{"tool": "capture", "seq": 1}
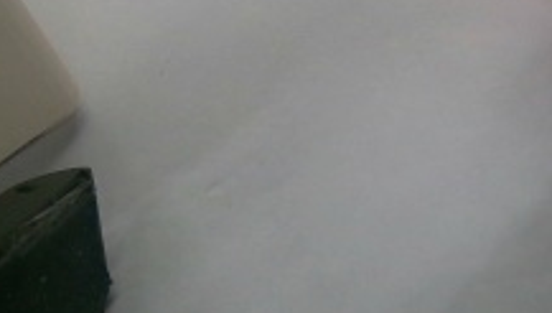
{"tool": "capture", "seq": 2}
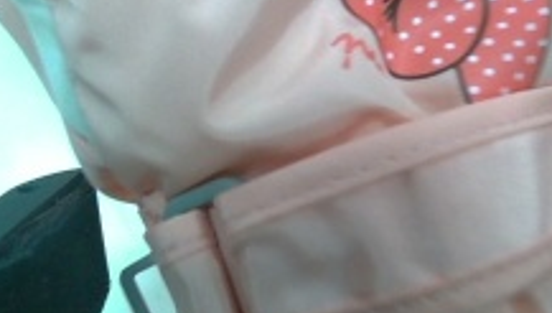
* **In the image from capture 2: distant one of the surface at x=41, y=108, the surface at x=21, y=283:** The surface at x=41, y=108.
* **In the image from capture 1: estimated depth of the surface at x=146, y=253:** 101 mm.
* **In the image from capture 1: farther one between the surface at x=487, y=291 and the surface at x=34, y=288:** The surface at x=487, y=291.
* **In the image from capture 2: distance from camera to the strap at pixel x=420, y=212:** 61 mm.
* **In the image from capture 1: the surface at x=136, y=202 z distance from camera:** 106 mm.
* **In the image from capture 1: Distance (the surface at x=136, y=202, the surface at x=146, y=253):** 11 mm.
